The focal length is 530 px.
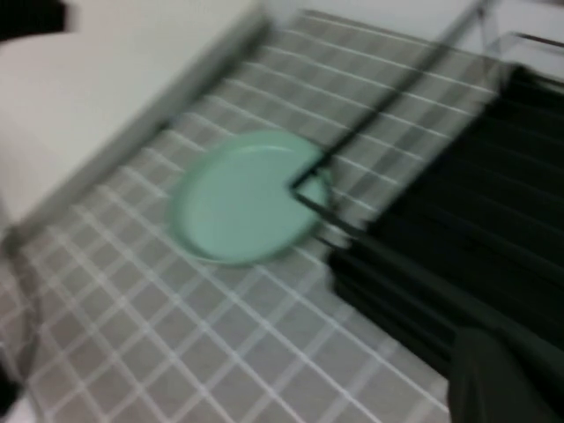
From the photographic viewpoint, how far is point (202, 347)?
19.77 inches

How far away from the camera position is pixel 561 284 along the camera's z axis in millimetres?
419

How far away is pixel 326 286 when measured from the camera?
0.501 metres

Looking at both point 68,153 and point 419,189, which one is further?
point 68,153

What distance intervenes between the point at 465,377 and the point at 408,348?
0.337 meters

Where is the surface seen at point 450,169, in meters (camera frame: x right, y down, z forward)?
(0.168, -0.053, 0.529)

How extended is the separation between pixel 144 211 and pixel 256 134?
17.0cm

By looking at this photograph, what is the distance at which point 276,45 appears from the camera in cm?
81.2

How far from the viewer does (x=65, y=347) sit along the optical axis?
558 mm

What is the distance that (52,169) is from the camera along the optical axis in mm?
731

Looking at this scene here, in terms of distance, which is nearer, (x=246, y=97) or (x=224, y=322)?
(x=224, y=322)

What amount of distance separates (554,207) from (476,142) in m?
0.110

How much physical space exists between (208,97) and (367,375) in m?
0.496

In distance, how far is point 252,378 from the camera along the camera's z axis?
0.465 meters

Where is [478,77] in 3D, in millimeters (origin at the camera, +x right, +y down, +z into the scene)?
(226, -166, 616)

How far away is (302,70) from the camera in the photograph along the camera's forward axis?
0.744 m

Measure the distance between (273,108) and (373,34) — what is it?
0.584 ft

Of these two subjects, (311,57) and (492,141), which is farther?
(311,57)

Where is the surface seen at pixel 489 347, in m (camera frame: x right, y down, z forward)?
(0.040, 0.024, 0.104)

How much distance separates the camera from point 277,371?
46.2cm

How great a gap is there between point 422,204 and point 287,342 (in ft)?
0.602
